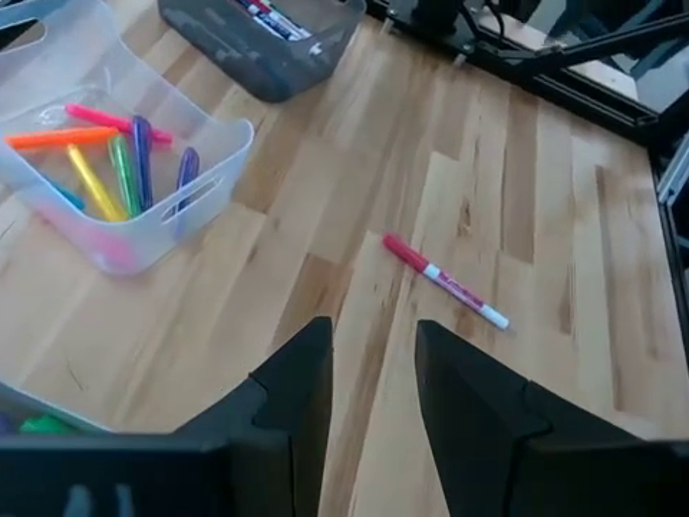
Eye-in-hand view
Projected onto the approach axis, the distance from the fingertips to the pink marker at 399,249 comes to 0.309 metres.
Measured sideways from the fingers, the position of the pink marker at 399,249 is 0.043 metres right.
